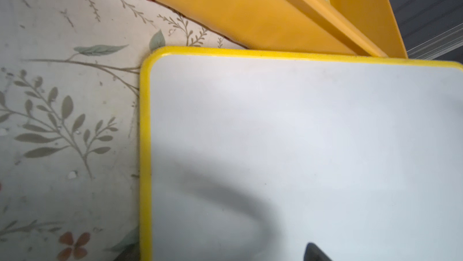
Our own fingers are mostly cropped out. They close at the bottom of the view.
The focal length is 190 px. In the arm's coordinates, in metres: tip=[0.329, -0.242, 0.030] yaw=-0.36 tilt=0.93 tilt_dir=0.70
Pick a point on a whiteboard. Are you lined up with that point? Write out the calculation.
Whiteboard: at (341, 153)
Spot straight below the gripper: (212, 251)
Gap right in the image ≈ 0.071 m
Gap up in the image ≈ 0.051 m
Image right, in the arm's axes = (cos(yaw), sin(yaw)) = (cos(-0.36), sin(-0.36)) = (0.936, -0.352)
Image up, in the arm's axes = (-sin(yaw), cos(yaw)) = (0.352, 0.936)
Move = gap right × image right + gap up × image up = 0.071 × (0.936, -0.352) + 0.051 × (0.352, 0.936) = (0.084, 0.023) m
Target = tip + move = (0.329, -0.242) + (0.084, 0.023) = (0.413, -0.219) m
Length of the move = √(0.084² + 0.023²) = 0.087 m
Lined up (within 0.02 m)? 0.087 ≥ 0.02, so no
